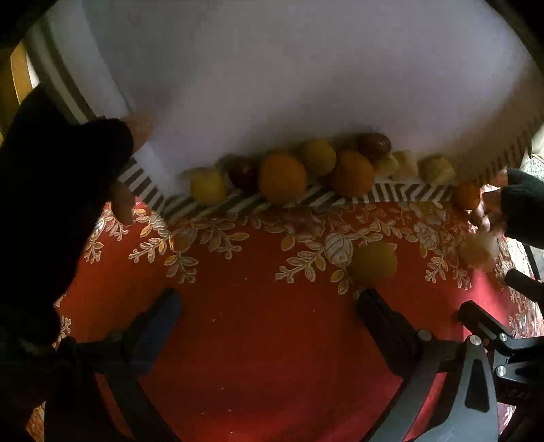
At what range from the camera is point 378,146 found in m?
0.127

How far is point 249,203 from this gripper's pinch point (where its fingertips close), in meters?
0.061

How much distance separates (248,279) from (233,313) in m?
0.022

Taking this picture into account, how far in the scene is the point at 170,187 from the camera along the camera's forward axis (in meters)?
0.151

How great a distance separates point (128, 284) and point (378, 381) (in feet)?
0.547

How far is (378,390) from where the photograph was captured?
78 millimetres

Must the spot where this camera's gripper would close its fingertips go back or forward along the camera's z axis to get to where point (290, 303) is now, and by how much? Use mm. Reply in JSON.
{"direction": "back", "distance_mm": 19}

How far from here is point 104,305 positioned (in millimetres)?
104

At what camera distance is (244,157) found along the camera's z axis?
144mm

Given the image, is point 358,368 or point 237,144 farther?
point 237,144

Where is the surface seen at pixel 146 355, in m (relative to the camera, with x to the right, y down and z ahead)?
(-0.052, 0.053, 0.064)

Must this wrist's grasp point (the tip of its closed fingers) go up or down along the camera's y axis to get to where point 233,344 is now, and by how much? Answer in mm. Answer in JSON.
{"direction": "down", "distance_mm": 27}

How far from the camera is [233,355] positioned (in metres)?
0.094

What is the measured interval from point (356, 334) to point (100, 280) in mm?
177

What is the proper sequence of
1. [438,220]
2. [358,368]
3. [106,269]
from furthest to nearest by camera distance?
1. [438,220]
2. [106,269]
3. [358,368]

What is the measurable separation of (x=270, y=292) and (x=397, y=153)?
0.500 ft

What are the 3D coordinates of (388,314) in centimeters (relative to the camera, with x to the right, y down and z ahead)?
(5.4, 4.0, 8.0)

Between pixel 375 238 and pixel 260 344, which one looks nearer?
pixel 260 344

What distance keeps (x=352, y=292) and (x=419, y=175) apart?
0.143 meters

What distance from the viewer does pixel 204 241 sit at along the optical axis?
136 mm

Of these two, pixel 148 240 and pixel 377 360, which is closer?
pixel 377 360

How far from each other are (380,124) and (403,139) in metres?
0.030

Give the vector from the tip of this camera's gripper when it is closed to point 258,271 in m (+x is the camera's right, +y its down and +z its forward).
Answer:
(-0.007, -0.009, -0.007)

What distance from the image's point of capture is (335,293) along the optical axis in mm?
115

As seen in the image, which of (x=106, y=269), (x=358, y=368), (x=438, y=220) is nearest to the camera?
(x=358, y=368)

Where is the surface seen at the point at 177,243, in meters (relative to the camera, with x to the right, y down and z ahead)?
(-0.065, 0.010, 0.135)

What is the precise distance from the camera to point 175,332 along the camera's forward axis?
0.326 ft
